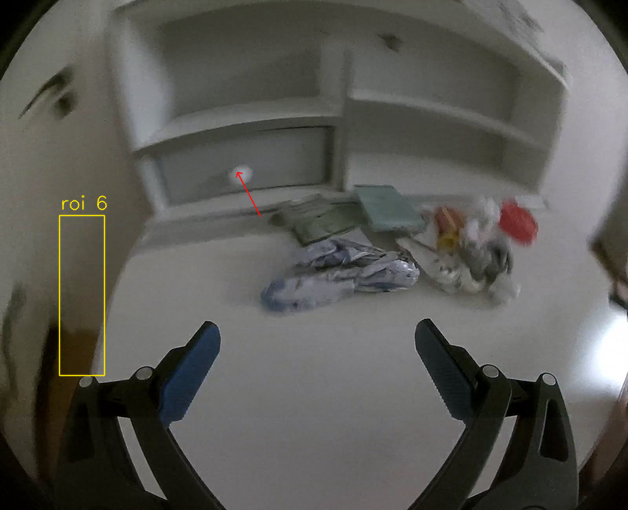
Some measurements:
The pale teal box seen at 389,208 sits ten inches from the camera.
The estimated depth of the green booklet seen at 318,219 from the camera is ten inches.
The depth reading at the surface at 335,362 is six inches.
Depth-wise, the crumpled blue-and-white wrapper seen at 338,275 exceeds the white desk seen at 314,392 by two inches.
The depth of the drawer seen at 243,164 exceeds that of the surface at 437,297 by three inches.
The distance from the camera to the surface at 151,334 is six inches.
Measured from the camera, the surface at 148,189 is nine inches away.
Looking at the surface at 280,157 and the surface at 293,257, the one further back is the surface at 280,157.
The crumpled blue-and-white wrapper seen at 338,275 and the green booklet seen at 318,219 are three inches apart.
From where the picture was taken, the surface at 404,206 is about ten inches away.
